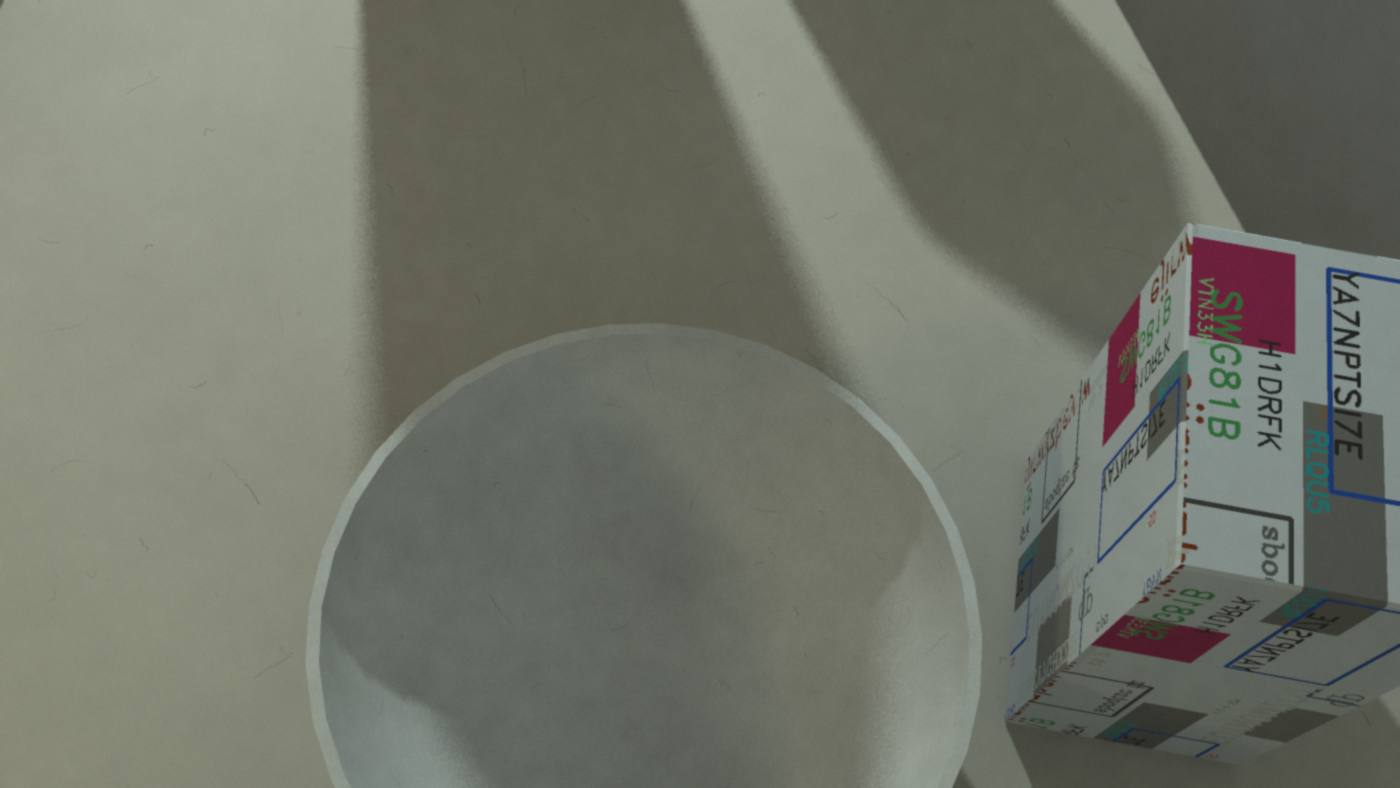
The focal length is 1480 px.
Of the box located at (x=1220, y=508) and the spot at pixel (x=863, y=340), which one is farther from the camera?
[A] the box located at (x=1220, y=508)
[B] the spot at pixel (x=863, y=340)
[B]

How far does the camera sit from the spot at pixel (x=490, y=623)?
[A] 792 millimetres
[B] 399 millimetres
[B]

the depth at the spot at pixel (x=451, y=429)?
[A] 378 millimetres
[B] 1379 millimetres
[C] 582 millimetres
[D] 896 millimetres
[A]

